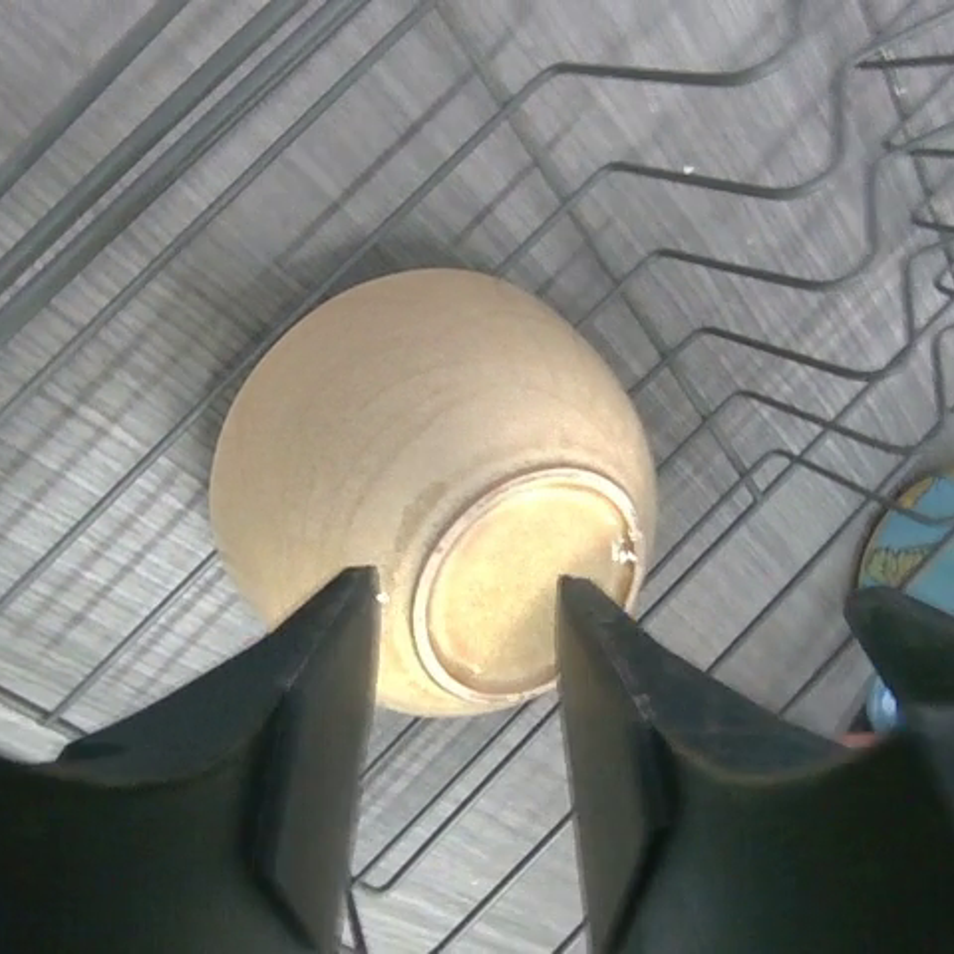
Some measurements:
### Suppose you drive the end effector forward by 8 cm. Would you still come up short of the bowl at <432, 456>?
no

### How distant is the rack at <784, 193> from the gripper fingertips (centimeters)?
20

